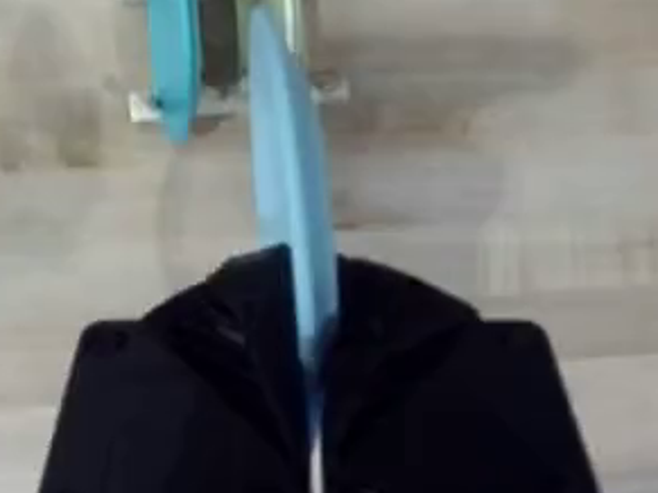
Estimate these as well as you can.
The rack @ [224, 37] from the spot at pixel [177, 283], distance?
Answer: 5.8 inches.
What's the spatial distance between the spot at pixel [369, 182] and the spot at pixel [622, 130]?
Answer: 6.5 inches.
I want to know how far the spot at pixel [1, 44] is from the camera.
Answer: 18.2 inches.
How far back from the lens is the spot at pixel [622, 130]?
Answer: 20.7 inches.
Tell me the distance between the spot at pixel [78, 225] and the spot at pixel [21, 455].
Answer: 5.5 inches.
